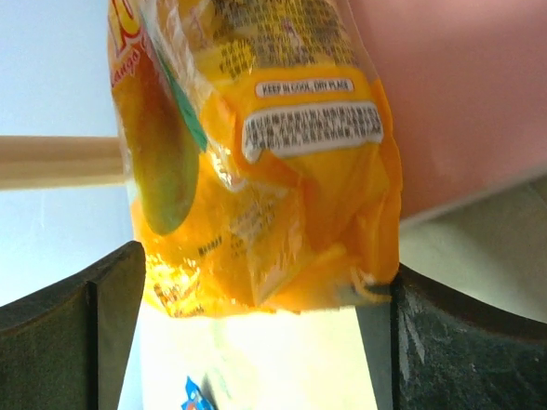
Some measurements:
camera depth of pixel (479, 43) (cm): 11.2
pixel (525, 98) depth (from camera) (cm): 10.4
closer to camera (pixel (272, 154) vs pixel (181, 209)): pixel (272, 154)
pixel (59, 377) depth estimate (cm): 8.0
